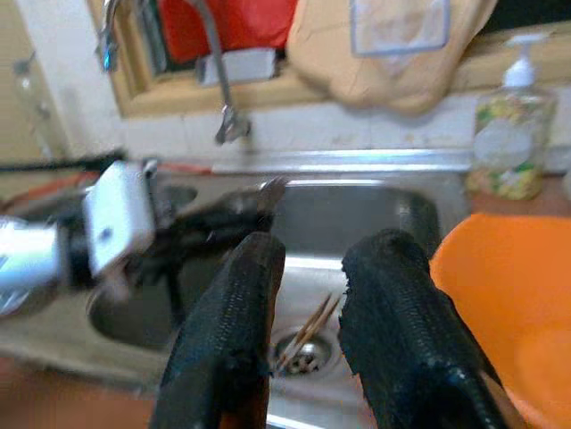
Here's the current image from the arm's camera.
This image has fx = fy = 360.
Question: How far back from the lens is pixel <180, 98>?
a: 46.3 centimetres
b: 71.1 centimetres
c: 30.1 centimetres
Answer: b

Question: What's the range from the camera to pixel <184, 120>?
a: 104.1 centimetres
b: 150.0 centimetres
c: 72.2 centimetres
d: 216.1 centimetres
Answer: c

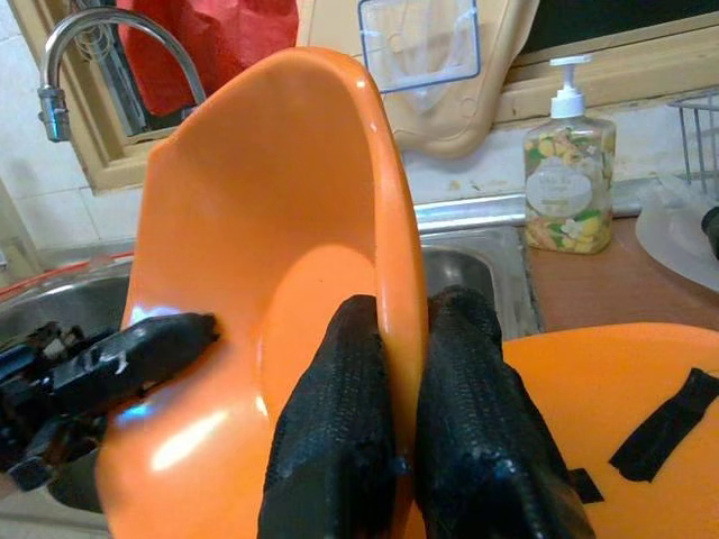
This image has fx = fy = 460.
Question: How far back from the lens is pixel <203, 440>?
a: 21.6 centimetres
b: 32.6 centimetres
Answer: a

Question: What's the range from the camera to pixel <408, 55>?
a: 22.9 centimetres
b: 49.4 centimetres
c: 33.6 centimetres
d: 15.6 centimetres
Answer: b

